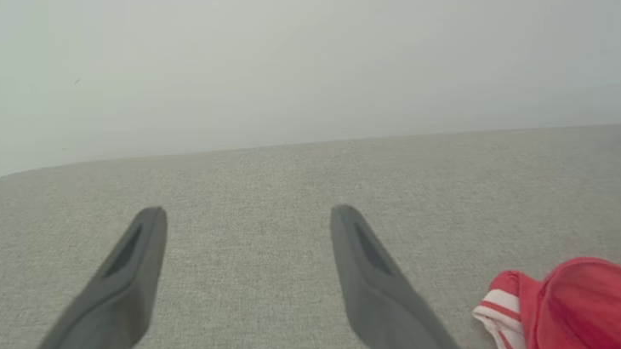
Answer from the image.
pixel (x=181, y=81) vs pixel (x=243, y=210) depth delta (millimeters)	278
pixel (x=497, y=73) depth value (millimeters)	648
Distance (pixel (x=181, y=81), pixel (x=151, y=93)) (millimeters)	53
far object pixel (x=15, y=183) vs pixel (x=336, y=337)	pixel (x=15, y=183)
